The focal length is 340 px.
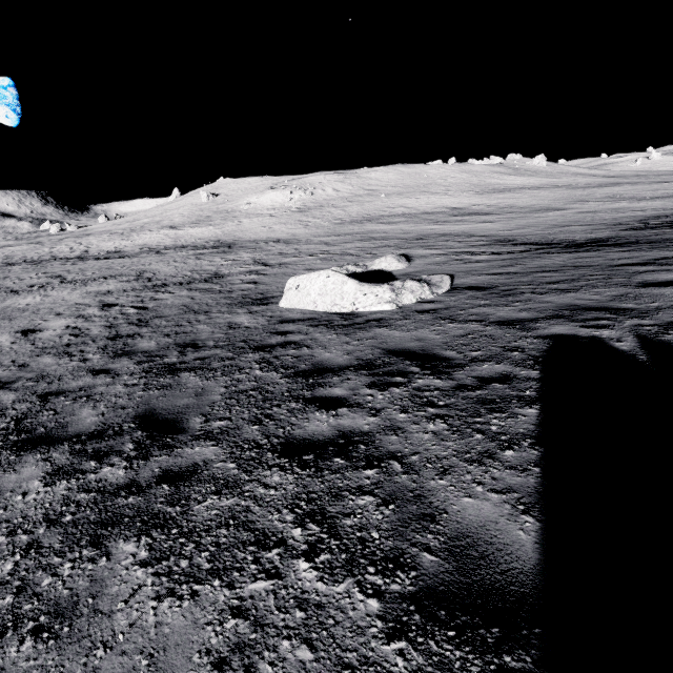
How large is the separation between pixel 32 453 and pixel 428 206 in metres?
46.4

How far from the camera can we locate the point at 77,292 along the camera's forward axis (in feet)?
59.7

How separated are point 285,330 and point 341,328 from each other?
60.3 inches

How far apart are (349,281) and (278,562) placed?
27.5 ft

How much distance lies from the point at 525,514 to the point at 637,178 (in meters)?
86.3

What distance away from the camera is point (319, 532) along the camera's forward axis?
2.63 meters

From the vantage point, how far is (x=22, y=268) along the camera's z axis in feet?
101

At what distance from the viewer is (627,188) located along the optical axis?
142 ft

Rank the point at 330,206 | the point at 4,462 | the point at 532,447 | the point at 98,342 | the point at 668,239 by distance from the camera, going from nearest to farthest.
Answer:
the point at 532,447 → the point at 4,462 → the point at 98,342 → the point at 668,239 → the point at 330,206

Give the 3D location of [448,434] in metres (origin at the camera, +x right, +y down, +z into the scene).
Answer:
(1.19, 1.05, 3.58)

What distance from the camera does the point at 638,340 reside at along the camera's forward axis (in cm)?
513

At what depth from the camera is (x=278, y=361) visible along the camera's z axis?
6.57 m

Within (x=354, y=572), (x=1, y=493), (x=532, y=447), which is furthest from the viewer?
(x=1, y=493)

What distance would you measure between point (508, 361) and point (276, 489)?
3866 millimetres

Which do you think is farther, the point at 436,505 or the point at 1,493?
the point at 1,493

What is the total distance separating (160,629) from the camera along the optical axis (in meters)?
2.12

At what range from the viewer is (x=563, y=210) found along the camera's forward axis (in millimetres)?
33000

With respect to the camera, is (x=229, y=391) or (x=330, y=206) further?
(x=330, y=206)

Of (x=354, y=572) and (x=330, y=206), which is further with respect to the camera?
(x=330, y=206)

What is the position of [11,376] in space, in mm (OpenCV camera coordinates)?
(-7806, 971, 8070)

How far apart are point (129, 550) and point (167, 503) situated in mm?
505

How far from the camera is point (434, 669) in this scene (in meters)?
1.72

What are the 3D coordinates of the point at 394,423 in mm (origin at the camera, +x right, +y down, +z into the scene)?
(686, 1019, 3953)
